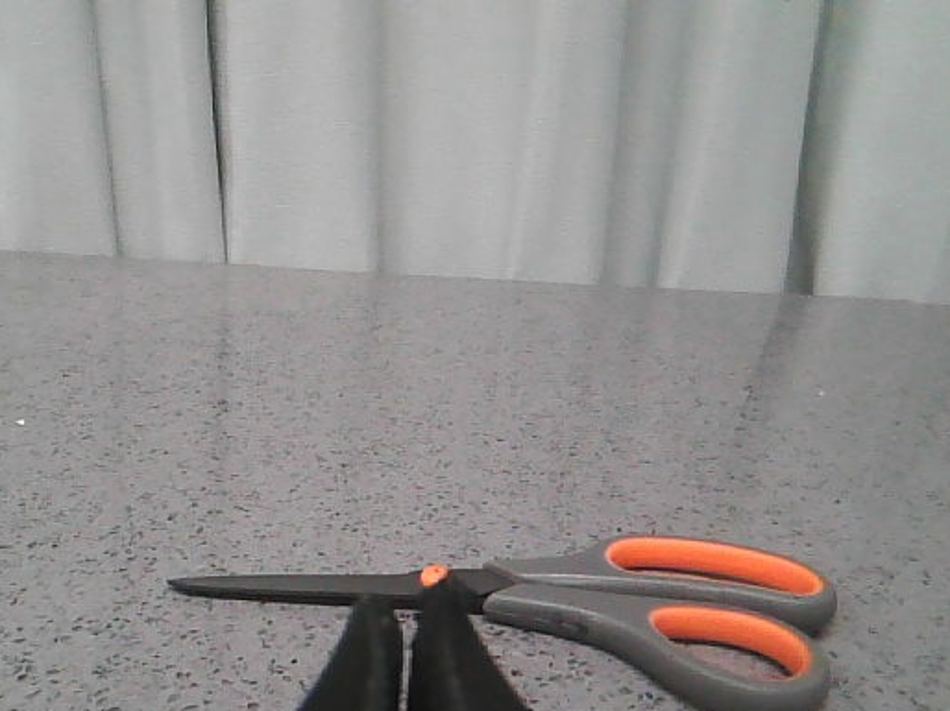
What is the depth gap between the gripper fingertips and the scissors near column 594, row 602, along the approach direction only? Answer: 13.6 centimetres
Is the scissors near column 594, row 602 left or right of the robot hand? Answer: right
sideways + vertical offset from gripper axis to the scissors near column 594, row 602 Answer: right by 5.7 centimetres, then down by 7.8 centimetres
